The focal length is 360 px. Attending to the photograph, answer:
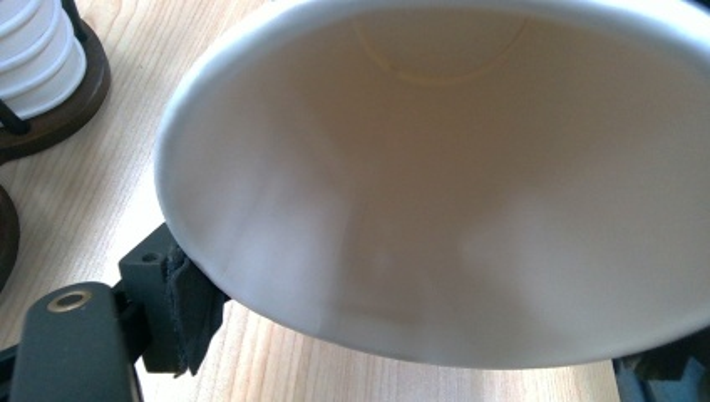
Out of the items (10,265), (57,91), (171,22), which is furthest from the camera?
(171,22)

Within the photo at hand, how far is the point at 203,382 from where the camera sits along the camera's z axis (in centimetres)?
15.6

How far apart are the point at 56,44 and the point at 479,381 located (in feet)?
0.861

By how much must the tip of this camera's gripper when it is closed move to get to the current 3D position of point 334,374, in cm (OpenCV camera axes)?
(-2.0, 7.4, 5.8)

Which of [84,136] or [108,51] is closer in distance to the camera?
[84,136]

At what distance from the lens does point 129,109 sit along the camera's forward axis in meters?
0.202

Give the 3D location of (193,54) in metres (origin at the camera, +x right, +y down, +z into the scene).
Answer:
(-0.103, -0.093, 0.230)

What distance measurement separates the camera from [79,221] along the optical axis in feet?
0.559

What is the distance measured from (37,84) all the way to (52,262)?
0.081 meters

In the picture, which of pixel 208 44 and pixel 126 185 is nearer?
pixel 126 185

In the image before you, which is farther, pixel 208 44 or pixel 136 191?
pixel 208 44

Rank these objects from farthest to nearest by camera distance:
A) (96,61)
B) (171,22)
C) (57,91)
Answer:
(171,22) > (96,61) > (57,91)

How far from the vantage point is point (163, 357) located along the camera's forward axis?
6.7 centimetres

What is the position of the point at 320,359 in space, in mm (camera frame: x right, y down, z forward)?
(-16, 75, 172)

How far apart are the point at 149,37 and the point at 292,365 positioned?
0.699 ft

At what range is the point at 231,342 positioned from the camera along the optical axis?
166mm

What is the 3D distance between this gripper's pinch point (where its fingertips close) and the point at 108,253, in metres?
0.137

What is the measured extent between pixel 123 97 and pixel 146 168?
0.048 meters

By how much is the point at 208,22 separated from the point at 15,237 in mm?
169

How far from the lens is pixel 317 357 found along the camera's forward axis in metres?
0.172

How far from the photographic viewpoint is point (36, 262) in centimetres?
15.9

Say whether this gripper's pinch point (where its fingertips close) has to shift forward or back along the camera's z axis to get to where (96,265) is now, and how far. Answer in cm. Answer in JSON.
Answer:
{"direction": "forward", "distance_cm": 5.1}

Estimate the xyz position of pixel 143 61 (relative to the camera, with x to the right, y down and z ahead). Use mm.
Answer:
(-128, -85, 218)

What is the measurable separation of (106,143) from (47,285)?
0.075 metres

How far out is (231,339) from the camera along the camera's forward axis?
166 mm

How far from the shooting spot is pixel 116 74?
0.687ft

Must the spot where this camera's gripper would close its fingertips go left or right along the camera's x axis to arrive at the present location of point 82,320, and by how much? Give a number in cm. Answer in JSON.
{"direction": "left", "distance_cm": 5.0}
